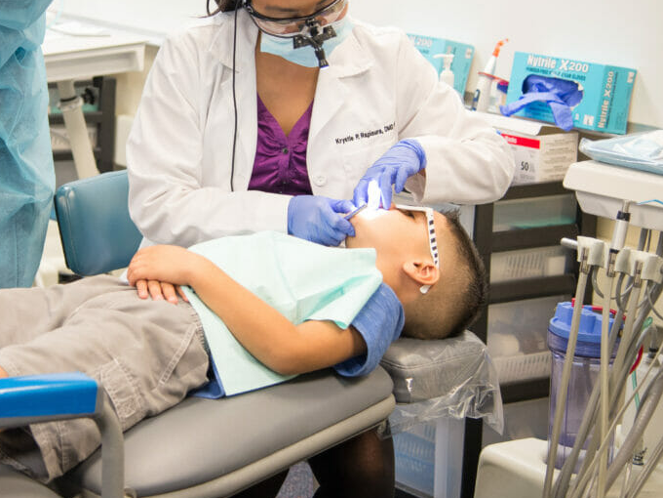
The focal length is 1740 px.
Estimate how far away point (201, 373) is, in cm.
226.7
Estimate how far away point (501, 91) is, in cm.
335.8
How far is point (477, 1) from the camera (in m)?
3.408
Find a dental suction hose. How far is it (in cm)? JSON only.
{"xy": [588, 262], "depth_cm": 244.1}
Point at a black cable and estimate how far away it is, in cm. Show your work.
Pixel: (235, 96)
Edge pixels: (232, 189), (235, 10)
Apparent span = √((235 - 232)² + (189 - 10)²) = 179 px
Real span ≈ 27.7 cm
Depth = focal length × real span / apparent span = 1740 × 27.7 / 179 = 269.3 cm
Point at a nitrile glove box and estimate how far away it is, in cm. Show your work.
Pixel: (590, 82)
Edge pixels: (511, 71), (628, 104)
Apparent span = √((628 - 511)² + (104 - 71)²) = 122 px
Real span ≈ 22.0 cm
Depth = focal length × real span / apparent span = 1740 × 22.0 / 122 = 313.8 cm
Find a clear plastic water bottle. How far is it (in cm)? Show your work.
Pixel: (577, 375)
Edge pixels: (561, 467), (571, 304)
Apparent span = √((571 - 561)² + (467 - 304)²) = 163 px
Real span ≈ 26.5 cm
Depth = focal length × real span / apparent span = 1740 × 26.5 / 163 = 282.9 cm
